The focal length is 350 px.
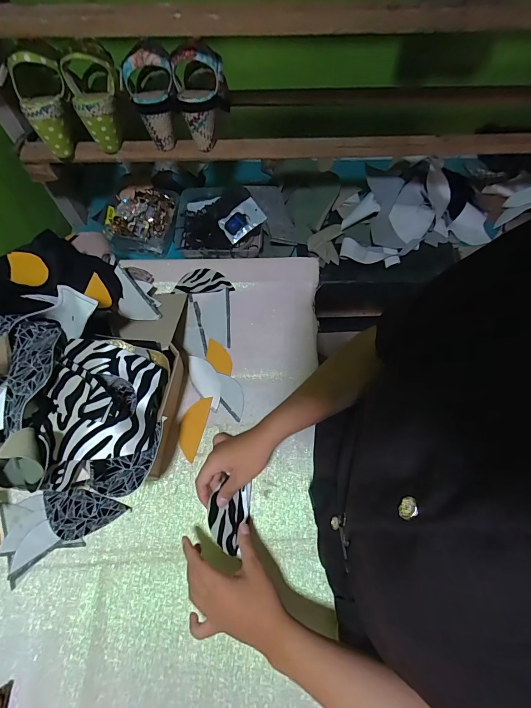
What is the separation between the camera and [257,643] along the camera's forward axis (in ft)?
1.22

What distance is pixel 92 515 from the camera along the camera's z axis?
0.50 meters

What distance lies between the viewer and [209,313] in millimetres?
639

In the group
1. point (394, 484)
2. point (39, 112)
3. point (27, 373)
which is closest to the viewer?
point (394, 484)

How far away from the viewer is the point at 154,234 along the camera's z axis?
0.81m

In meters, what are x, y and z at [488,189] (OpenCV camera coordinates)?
(0.555, -0.409, 0.870)

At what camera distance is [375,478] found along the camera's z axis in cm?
26.3

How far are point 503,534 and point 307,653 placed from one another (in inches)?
10.88

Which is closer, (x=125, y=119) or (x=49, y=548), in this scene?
(x=49, y=548)

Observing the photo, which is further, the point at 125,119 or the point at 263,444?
the point at 125,119

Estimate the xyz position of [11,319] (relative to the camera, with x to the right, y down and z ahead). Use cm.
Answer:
(-32.9, -4.4, 45.2)

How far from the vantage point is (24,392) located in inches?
15.45

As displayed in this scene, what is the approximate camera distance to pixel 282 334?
0.63m

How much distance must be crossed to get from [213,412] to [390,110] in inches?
29.66

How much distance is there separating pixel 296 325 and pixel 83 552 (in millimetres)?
474

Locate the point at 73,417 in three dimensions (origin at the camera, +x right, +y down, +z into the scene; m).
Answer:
(-0.217, 0.072, 0.395)

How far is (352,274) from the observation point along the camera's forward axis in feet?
2.67

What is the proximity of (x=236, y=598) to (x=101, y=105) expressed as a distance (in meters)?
0.71

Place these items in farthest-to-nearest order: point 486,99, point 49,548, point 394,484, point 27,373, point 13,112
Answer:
point 486,99, point 13,112, point 49,548, point 27,373, point 394,484

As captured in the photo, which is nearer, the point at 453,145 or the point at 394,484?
the point at 394,484

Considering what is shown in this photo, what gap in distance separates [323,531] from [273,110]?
0.79 metres

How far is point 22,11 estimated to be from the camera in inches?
18.11

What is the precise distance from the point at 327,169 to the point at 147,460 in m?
0.80
